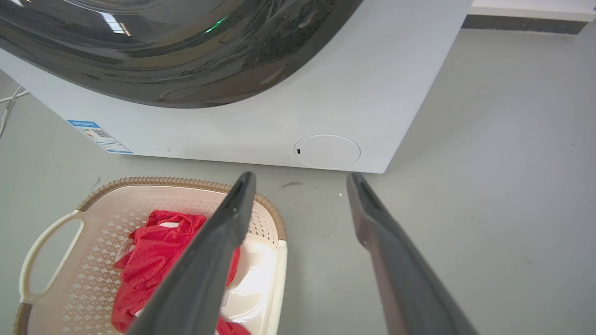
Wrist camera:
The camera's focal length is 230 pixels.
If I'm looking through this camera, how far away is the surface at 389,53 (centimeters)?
23.4 centimeters.
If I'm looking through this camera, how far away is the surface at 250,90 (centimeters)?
25.0 centimeters.
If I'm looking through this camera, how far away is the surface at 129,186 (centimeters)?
33.7 centimeters.
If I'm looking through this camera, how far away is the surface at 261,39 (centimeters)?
20.7 centimeters.
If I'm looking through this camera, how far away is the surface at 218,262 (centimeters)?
7.6 centimeters.
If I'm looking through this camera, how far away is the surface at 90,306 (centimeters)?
31.8 centimeters.
